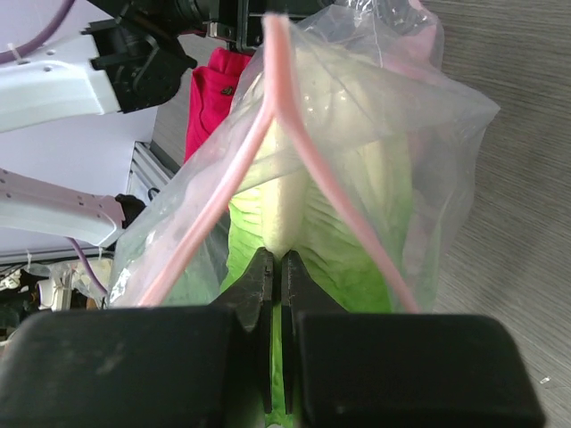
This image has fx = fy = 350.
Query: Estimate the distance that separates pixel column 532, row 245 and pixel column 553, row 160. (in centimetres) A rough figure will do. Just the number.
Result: 6
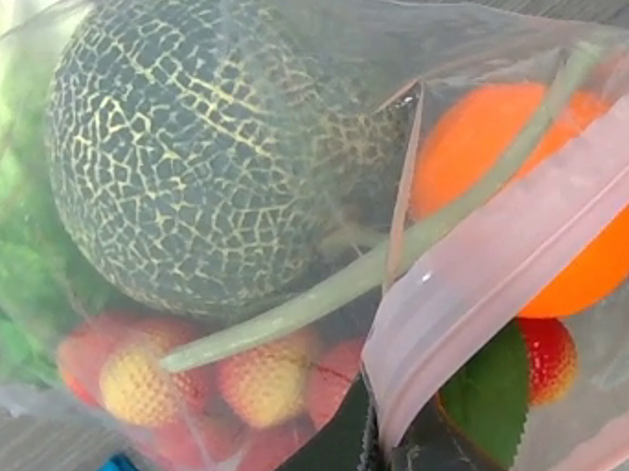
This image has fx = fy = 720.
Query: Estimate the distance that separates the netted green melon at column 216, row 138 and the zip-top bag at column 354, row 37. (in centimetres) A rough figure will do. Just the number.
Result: 12
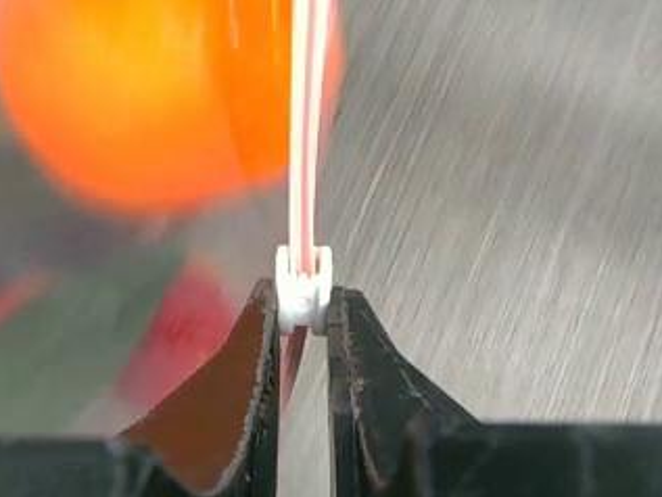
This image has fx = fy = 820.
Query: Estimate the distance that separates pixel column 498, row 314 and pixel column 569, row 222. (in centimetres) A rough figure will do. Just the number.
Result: 5
